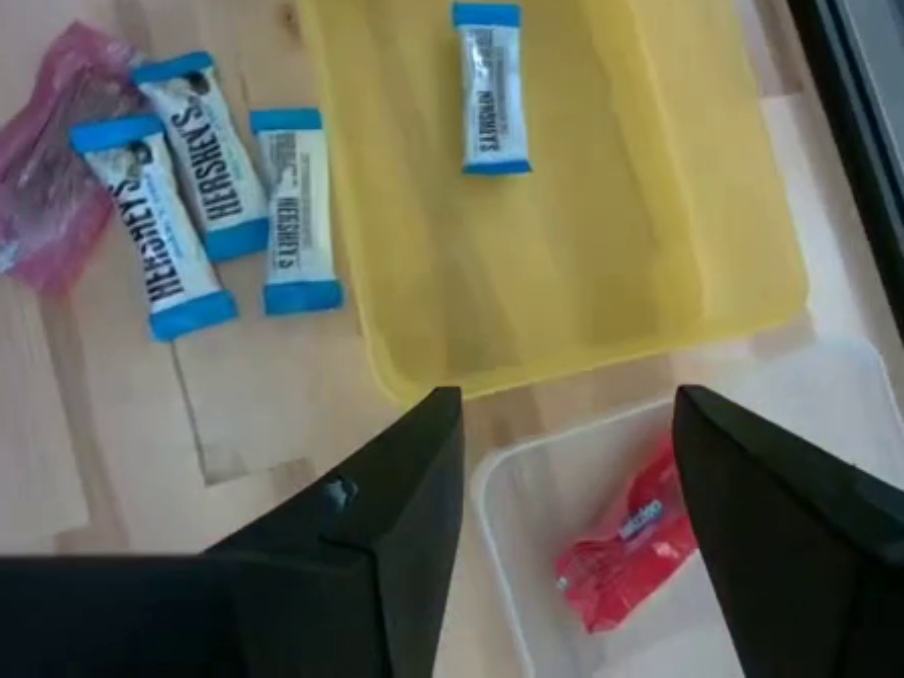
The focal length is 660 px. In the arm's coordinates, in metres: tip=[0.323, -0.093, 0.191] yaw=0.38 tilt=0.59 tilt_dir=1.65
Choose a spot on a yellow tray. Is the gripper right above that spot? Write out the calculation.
Yellow tray: pixel (597, 262)
Spot straight below the gripper: (461, 435)
Error right in the image ≈ 0.066 m
Error up in the image ≈ 0.085 m
Image right, in the arm's axes = (cos(yaw), sin(yaw)) = (cos(0.38), sin(0.38)) = (0.929, 0.371)
Image up, in the arm's axes = (-sin(yaw), cos(yaw)) = (-0.371, 0.929)
Move = error right × image right + error up × image up = 0.066 × (0.929, 0.371) + 0.085 × (-0.371, 0.929) = (0.030, 0.103) m
Target = tip + move = (0.323, -0.093) + (0.030, 0.103) = (0.353, 0.010) m
Length of the move = √(0.030² + 0.103²) = 0.107 m
Lined up (within 0.02 m)? 0.107 ≥ 0.02, so no
